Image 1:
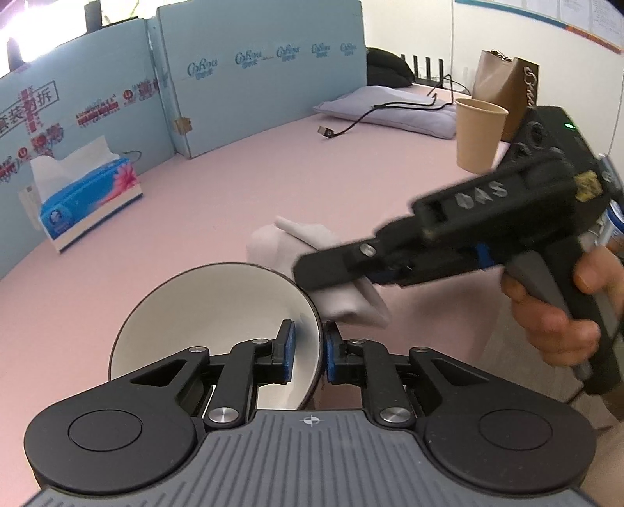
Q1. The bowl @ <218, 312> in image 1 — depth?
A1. 6.1 inches

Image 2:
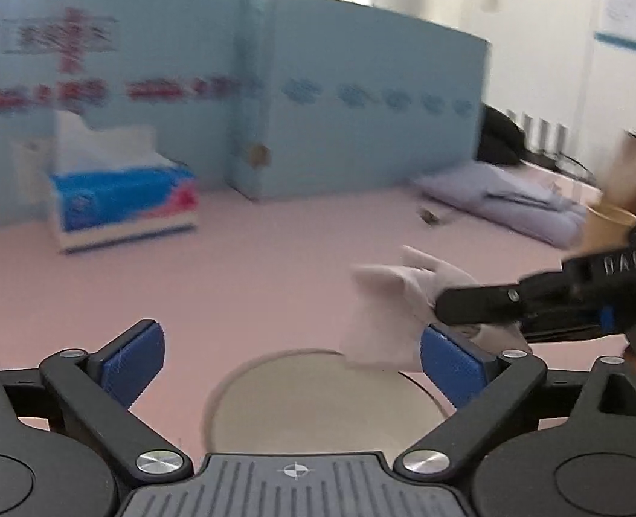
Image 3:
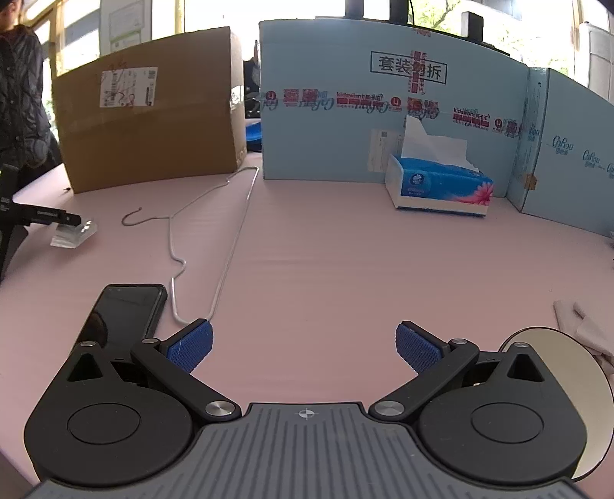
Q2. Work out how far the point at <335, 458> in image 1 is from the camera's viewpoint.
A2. 1.8 inches

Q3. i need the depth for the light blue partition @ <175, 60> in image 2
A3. 19.1 inches

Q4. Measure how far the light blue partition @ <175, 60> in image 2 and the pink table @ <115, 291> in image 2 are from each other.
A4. 11.7 inches

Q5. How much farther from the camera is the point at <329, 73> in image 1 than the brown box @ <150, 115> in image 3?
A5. 4.2 inches

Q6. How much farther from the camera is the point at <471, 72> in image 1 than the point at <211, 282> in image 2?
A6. 38.2 inches

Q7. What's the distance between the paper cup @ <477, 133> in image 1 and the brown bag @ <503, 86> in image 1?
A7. 9.0 inches

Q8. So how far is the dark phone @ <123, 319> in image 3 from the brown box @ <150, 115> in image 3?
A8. 15.9 inches

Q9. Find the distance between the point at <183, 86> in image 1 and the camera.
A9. 14.2 inches

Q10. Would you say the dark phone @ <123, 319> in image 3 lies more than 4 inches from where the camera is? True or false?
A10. True

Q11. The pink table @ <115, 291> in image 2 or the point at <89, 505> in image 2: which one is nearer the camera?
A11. The point at <89, 505> in image 2

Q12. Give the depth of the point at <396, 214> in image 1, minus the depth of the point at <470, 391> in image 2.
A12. 6.5 inches

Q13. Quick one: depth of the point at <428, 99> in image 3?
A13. 15.0 inches

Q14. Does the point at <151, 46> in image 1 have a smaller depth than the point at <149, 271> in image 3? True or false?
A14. False

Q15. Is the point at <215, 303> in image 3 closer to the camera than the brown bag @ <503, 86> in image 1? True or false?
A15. True

